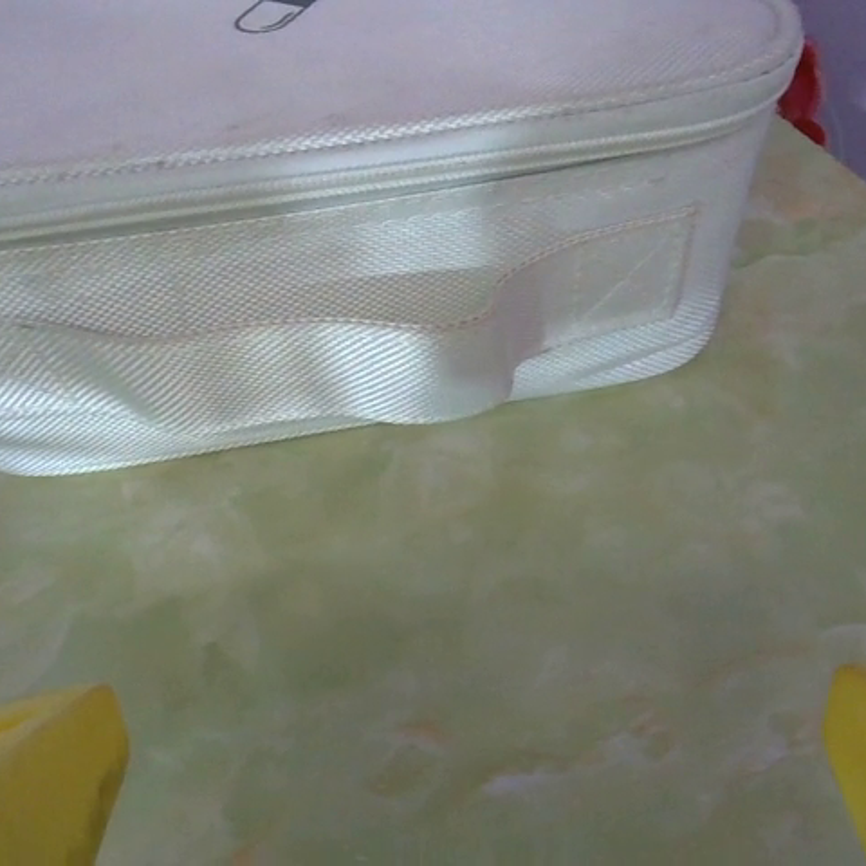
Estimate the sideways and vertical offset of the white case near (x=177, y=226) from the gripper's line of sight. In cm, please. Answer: Shift 6.3 centimetres left and 4.9 centimetres up.
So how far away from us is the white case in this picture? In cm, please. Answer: Depth: 15.4 centimetres.
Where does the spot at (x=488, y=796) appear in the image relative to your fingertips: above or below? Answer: In the image, the spot at (x=488, y=796) is below the fingertips.
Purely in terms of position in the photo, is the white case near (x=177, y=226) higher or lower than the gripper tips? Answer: In the photo, the white case near (x=177, y=226) appears higher than the gripper tips.
